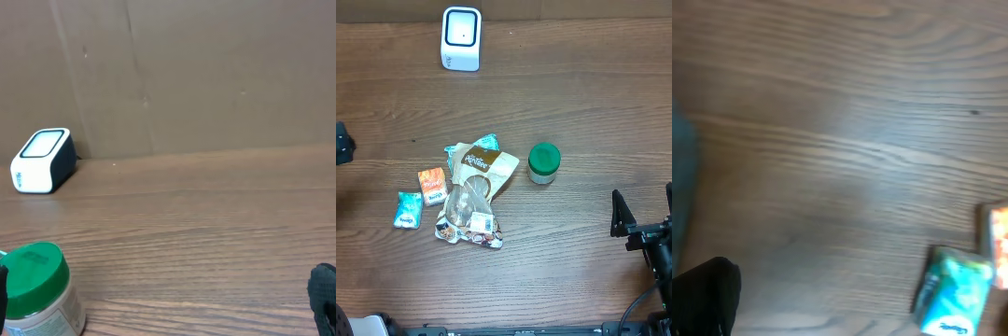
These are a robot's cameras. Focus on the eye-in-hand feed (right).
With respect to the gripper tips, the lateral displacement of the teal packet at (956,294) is 0.064 m to the right.
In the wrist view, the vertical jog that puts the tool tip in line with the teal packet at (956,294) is 0.136 m down.
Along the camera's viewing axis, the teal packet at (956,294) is 0.256 m out.
